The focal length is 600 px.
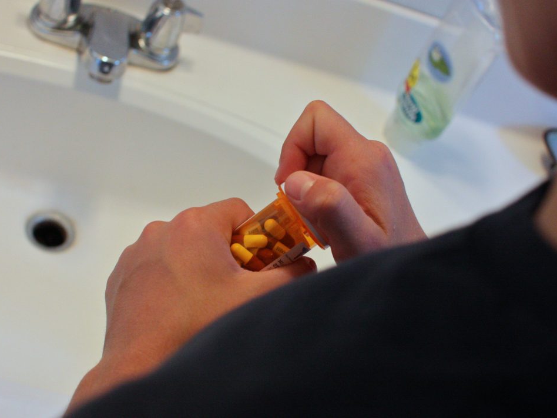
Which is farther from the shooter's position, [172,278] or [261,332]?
[172,278]

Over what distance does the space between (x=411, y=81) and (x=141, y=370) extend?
0.40 meters

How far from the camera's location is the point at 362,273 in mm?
200

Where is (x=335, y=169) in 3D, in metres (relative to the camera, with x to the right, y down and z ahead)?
(0.04, -0.03, 0.42)

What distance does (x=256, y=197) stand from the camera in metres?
0.60

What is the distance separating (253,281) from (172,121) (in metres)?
0.28

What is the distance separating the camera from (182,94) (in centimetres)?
58

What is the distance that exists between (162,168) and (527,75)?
1.53ft

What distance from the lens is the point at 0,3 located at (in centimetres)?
59

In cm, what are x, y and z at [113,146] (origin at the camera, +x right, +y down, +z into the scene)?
(-17, -7, 62)

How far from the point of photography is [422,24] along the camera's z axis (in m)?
0.63

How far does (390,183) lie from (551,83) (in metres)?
0.21

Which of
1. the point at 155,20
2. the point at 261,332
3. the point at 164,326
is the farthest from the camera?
the point at 155,20

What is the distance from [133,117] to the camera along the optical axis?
59 centimetres

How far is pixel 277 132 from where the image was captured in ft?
1.91

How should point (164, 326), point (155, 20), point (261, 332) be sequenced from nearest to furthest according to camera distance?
point (261, 332) < point (164, 326) < point (155, 20)

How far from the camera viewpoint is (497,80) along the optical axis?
0.67 meters

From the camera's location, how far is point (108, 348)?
0.34m

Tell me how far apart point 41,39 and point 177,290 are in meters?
0.35

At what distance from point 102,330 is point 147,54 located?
0.27 meters

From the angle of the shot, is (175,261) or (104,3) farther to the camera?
(104,3)

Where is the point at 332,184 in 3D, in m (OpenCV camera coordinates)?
(0.03, -0.01, 0.33)

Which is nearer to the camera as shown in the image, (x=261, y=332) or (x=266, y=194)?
(x=261, y=332)
